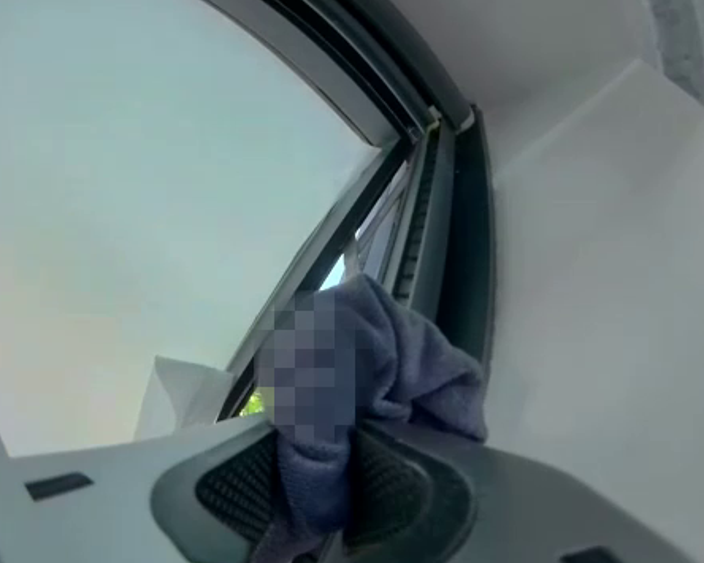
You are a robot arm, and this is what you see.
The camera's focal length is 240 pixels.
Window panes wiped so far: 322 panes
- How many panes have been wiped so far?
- 322 panes
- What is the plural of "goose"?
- The plural of "goose" is "geese".
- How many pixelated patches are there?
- There is one pixelated patch.
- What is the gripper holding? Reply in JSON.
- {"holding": "bluish-grey cloth"}
- Depth of the cloth at pixel (406, 354) from the viewer, in millimetres? No need to be exact. Write numbers in words.
- ninety-seven millimetres
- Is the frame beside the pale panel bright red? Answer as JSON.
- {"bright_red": false, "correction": "the frame is dark grey and black"}
- The frame channel at pixel (444, 219) — depth, in millimetres? No need to be exact. Write numbers in words.
- two hundred two millimetres
